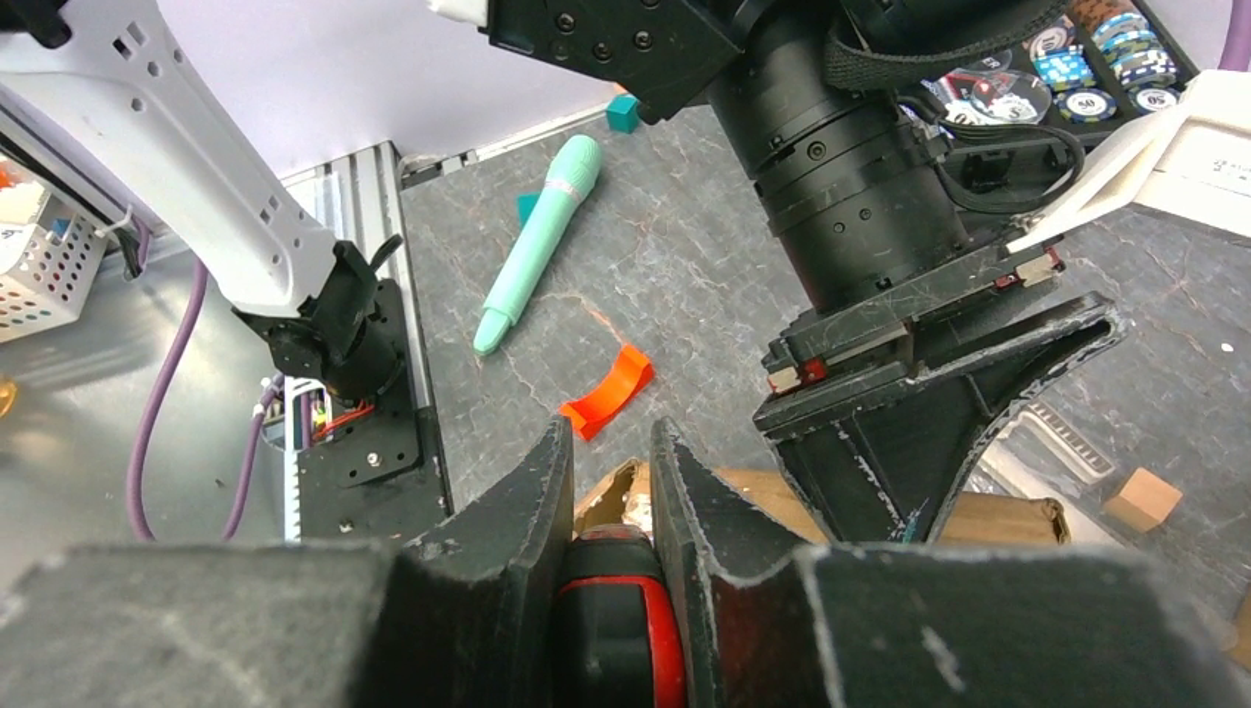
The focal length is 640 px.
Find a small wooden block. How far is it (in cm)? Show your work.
Position in the image: (1144, 499)
Edge pixels: (1124, 525), (1161, 479)
Size in pixels = √((1161 - 1124)² + (525 - 479)²) = 59 px
Actual size ≈ 3.4 cm
Distance = focal length · actual size / size in pixels = 640 · 3.4 / 59 = 36.9 cm
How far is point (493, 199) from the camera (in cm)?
64.2
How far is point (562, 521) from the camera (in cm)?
8.6
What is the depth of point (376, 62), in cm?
65.1
